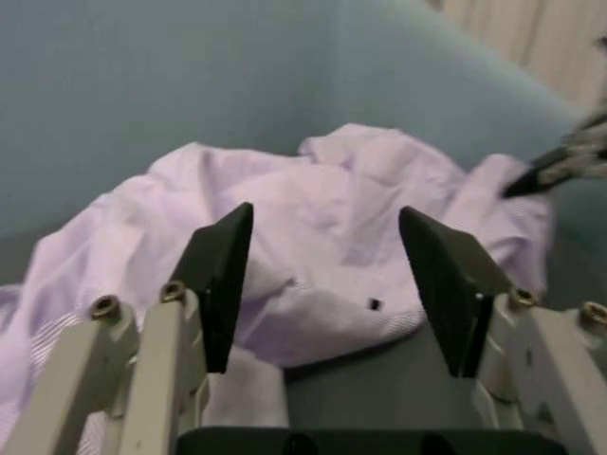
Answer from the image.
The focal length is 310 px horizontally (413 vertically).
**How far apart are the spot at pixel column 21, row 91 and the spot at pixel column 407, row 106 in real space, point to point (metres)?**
~0.680 m

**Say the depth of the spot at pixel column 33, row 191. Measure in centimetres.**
~50.0 cm

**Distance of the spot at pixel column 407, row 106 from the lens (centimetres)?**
~66.2 cm

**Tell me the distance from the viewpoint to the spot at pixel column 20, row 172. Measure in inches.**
~19.1 in

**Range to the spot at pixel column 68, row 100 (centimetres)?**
~49.4 cm

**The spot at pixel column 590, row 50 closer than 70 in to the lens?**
Yes

